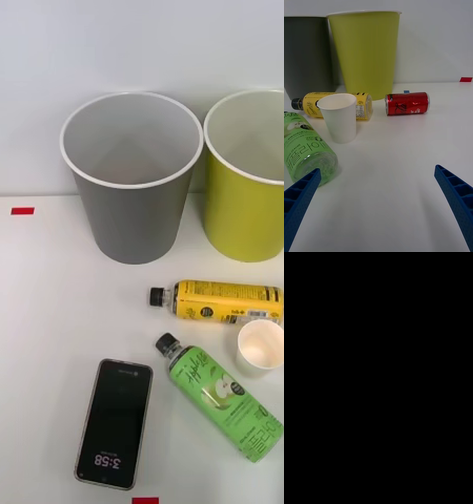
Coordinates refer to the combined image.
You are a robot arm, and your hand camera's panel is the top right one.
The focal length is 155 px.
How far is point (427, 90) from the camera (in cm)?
55.1
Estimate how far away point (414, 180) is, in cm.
22.9
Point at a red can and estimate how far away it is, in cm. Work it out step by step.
Location: (407, 103)
Edge pixels: (385, 105), (429, 102)
Apparent span = √((429 − 385)² + (105 − 102)²) = 44 px
Actual span ≈ 10.6 cm
Distance = focal length × actual span / apparent span = 155 × 10.6 / 44 = 37.3 cm
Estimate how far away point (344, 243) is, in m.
0.164
